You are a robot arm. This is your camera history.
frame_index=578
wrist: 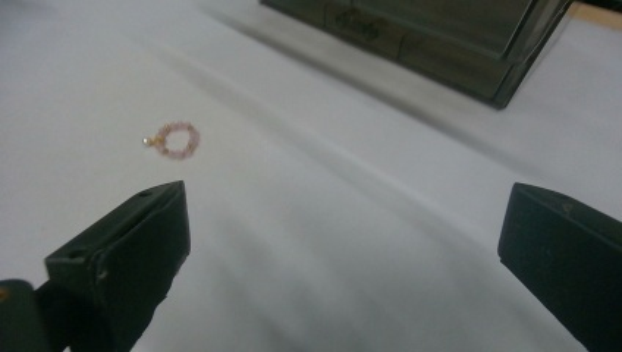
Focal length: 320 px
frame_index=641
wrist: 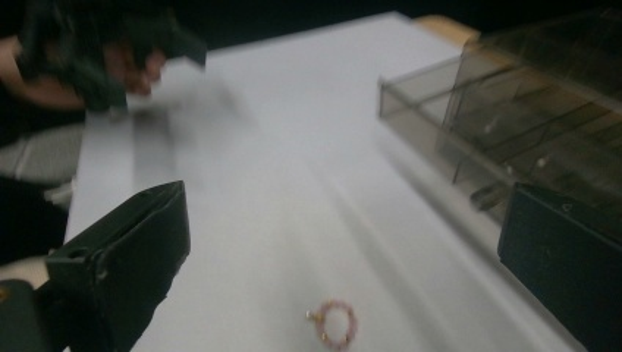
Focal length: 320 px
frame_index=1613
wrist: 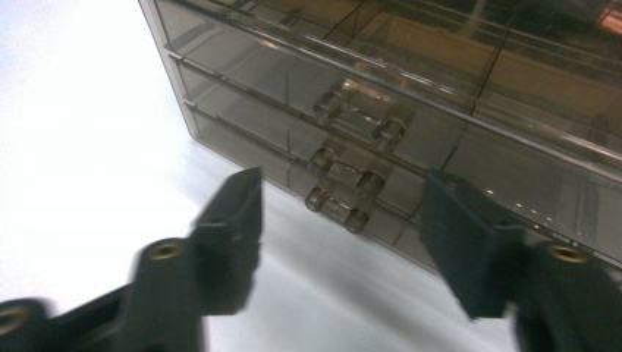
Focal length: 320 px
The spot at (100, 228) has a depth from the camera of 18.6 centimetres.
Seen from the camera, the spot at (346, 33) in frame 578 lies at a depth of 25.4 centimetres.
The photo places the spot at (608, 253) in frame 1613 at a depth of 11.0 centimetres.
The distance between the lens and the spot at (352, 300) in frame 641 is 20.5 centimetres.
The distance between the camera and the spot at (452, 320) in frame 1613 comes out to 16.4 centimetres.
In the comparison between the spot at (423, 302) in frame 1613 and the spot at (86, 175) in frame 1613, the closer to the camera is the spot at (423, 302) in frame 1613.
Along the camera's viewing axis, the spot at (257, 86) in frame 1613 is 15.0 centimetres out.
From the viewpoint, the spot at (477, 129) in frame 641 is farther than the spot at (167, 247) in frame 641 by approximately 17.1 centimetres.
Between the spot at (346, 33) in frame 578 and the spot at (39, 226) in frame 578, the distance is 23.4 centimetres.
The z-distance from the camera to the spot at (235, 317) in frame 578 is 12.9 centimetres.
